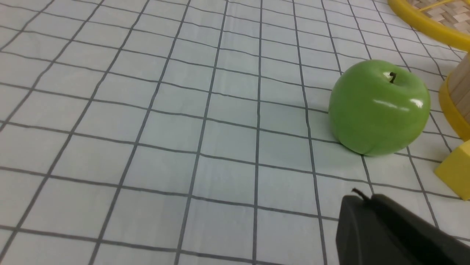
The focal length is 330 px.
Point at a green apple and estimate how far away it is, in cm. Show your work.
Position in the image: (379, 99)
Edge pixels: (359, 153), (396, 65)
Span in the image = √((396 − 359)² + (153 − 65)²) = 95 px
Physical span ≈ 7.9 cm
Distance = focal length × physical span ÷ span in the image = 330 × 7.9 ÷ 95 = 27.4 cm
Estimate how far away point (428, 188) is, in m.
0.286
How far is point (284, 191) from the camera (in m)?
0.255
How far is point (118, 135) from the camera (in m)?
0.263
